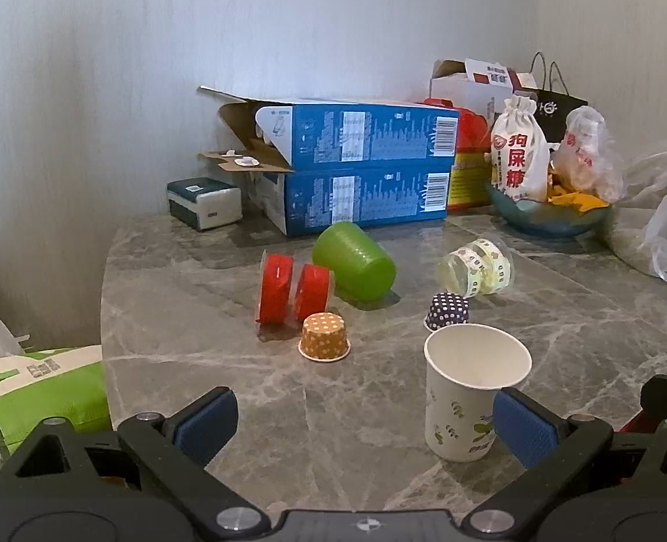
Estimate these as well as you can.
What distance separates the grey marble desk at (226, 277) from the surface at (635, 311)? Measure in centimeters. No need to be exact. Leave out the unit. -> 54
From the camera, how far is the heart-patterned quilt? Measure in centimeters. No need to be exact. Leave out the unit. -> Not visible.
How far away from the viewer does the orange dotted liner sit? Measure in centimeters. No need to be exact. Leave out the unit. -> 37
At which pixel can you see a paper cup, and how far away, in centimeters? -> (470, 391), 23 centimetres
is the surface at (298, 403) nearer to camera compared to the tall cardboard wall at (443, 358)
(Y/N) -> Tall cardboard wall not found.
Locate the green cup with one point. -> (355, 261)
